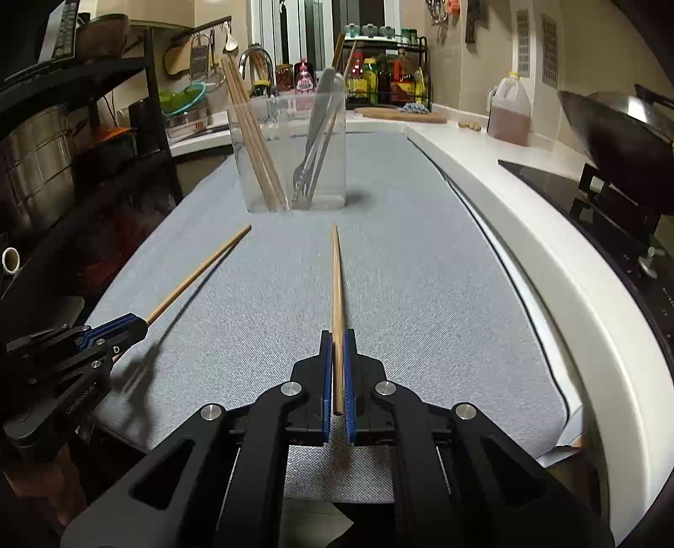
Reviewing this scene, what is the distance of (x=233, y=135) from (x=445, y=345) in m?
0.331

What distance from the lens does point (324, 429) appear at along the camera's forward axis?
6.6 cm

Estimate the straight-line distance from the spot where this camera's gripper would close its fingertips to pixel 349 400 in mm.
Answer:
52

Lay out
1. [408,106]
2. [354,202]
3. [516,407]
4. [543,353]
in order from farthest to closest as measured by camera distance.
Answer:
[408,106], [354,202], [543,353], [516,407]

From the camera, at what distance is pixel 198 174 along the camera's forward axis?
31.03 inches

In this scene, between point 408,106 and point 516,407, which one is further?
point 408,106

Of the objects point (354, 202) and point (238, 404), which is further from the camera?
point (354, 202)

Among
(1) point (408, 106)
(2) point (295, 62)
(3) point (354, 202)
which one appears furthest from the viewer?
(2) point (295, 62)

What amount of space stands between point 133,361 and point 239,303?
0.115m

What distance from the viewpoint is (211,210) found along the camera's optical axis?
1.187ft

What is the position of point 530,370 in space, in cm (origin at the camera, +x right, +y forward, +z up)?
(14.8, 14.5, -7.2)

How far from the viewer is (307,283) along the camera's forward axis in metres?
0.231

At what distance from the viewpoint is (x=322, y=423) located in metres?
0.068

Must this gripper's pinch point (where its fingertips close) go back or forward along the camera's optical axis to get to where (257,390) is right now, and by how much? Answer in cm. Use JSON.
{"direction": "forward", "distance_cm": 2.5}

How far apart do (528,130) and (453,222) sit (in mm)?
679

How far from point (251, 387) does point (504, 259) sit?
27.1cm

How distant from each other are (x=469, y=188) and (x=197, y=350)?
1.245ft

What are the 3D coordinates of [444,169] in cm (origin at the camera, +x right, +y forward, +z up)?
(19.4, 40.8, 19.2)

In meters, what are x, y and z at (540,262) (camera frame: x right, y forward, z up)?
(0.184, 0.180, 0.012)

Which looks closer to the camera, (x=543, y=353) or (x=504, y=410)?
(x=504, y=410)

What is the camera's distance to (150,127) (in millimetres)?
675

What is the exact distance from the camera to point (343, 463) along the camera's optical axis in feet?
0.386

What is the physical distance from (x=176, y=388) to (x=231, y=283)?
0.114 m

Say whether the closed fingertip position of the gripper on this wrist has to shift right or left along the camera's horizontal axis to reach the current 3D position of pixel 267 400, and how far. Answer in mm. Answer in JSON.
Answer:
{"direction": "left", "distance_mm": 23}

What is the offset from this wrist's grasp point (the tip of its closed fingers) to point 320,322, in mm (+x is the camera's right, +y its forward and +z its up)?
(-13, 68, 1)

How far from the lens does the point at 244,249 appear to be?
27.7cm

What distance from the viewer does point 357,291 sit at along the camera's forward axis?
8.72 inches
